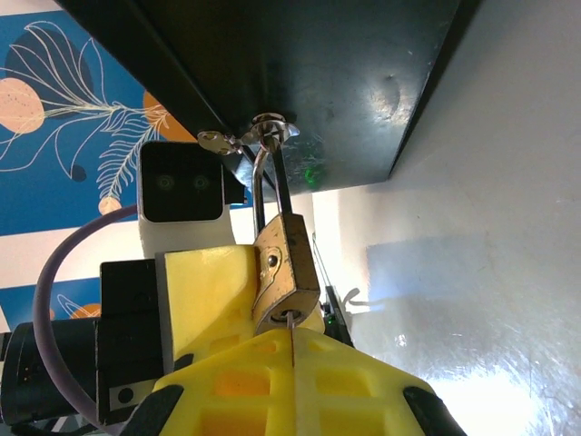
> Range to the point at (543, 282)?
From the lens, the point at (543, 282) is about 0.102 metres away.
> Compare the point at (177, 49) with the point at (326, 279): which one is closer to the camera?
The nearer to the camera, of the point at (177, 49) and the point at (326, 279), is the point at (177, 49).
> Determine whether the point at (84, 332) or the point at (280, 30) is closer to the camera.
Weighing the point at (84, 332) against the point at (280, 30) for camera distance, the nearer is the point at (280, 30).
> depth from camera for the point at (454, 93)
The distance from the camera to the point at (454, 93) comes out to 0.139 metres.
> distance camera the point at (30, 196)
Measured from the camera, the point at (30, 196) is 0.752 metres away.
> The point at (326, 279) and the point at (30, 196): distance?
The estimated distance from the point at (30, 196) to the point at (326, 279) is 0.646 metres.
> The point at (454, 93) to the point at (177, 49), how far?
The distance from the point at (454, 93) to the point at (177, 49) is 0.106 metres.
